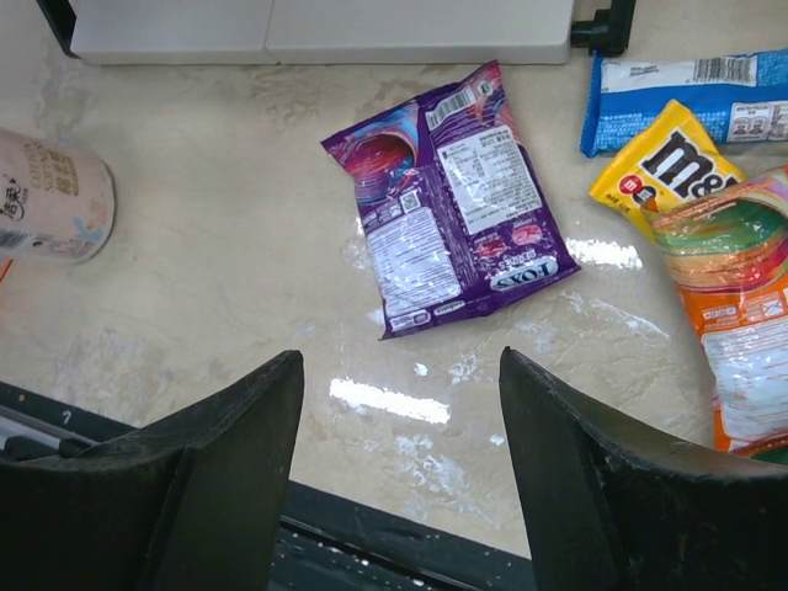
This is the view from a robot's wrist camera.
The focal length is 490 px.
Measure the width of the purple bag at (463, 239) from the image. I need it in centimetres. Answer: It's about 11.9 centimeters across.
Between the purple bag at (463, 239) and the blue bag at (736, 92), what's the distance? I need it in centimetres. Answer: Around 16.8 centimeters.
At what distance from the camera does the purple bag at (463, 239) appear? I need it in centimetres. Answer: About 31.3 centimeters.
